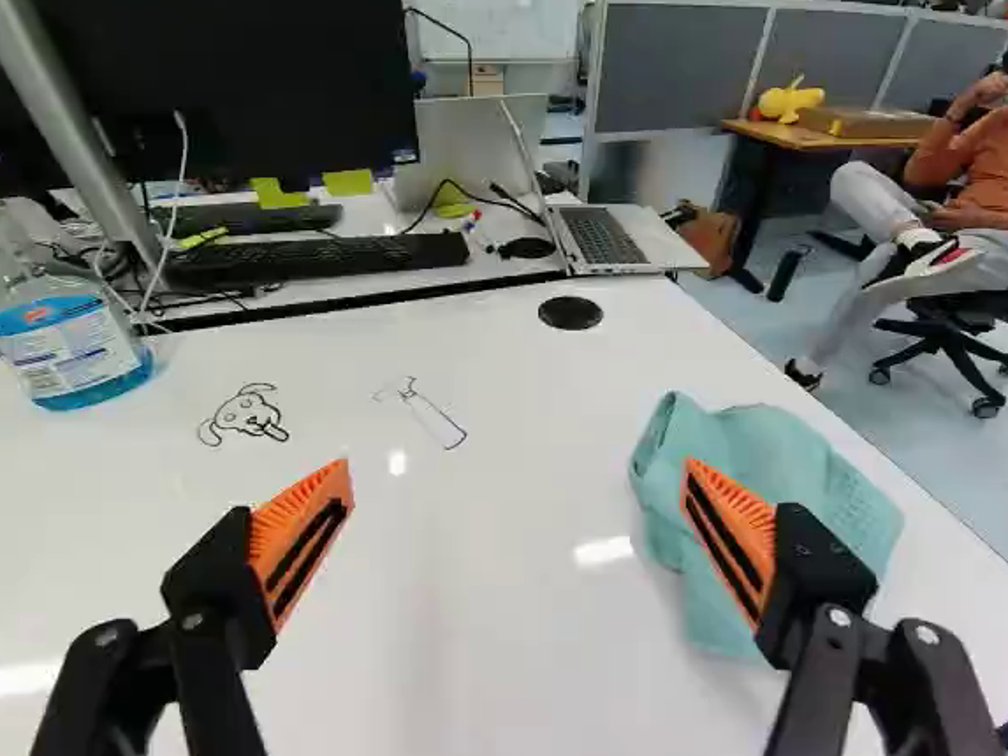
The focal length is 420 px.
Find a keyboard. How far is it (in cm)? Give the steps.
Pixel: (217, 264)
Opposite edges: (167, 268), (468, 254)
Size in the image = sqrt((468 - 167)**2 + (268 - 254)**2) = 301 px
True size ~ 44.1 cm
Distance from the camera = focal length * true size / size in the image = 420 * 44.1 / 301 = 61.5 cm
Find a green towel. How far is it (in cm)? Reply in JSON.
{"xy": [764, 447], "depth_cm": 34.1}
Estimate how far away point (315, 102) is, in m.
0.572
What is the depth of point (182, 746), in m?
0.219
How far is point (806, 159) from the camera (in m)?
2.320
